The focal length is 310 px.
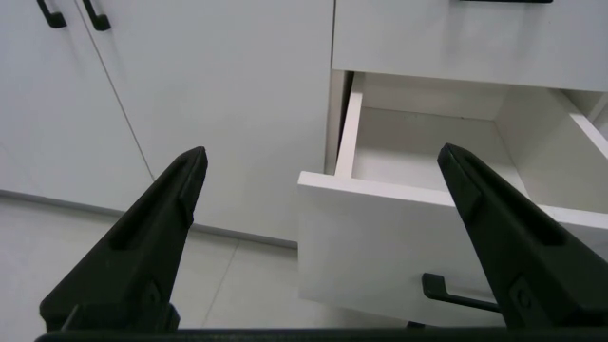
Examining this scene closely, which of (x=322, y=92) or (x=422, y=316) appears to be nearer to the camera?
(x=422, y=316)

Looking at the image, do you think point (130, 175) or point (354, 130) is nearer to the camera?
point (354, 130)

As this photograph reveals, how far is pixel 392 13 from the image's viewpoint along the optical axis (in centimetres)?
38.5

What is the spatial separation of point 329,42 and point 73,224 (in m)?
0.88

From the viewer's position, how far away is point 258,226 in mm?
707

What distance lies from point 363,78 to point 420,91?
0.20 meters

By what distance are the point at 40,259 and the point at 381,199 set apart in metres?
0.95

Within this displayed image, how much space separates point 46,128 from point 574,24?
2.937ft

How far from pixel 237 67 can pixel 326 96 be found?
14.2 centimetres

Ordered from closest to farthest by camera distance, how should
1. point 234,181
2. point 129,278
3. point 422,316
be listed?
point 129,278 < point 422,316 < point 234,181

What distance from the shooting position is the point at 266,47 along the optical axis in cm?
44.2

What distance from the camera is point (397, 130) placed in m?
0.62

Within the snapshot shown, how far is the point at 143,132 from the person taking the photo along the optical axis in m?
0.59

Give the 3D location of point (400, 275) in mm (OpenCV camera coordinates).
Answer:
(97, 101, 313)

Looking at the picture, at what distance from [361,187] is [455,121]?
19.14 inches

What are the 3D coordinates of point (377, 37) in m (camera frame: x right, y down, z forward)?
(0.097, -0.179, 0.405)

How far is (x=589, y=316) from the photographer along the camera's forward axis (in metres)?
0.07

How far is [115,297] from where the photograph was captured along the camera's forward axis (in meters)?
0.07

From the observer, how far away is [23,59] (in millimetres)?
544

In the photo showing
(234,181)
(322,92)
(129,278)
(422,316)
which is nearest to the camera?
(129,278)

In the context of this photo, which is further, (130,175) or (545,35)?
(130,175)

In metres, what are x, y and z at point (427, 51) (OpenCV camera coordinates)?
(0.161, -0.161, 0.406)

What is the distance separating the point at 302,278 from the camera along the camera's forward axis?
349mm
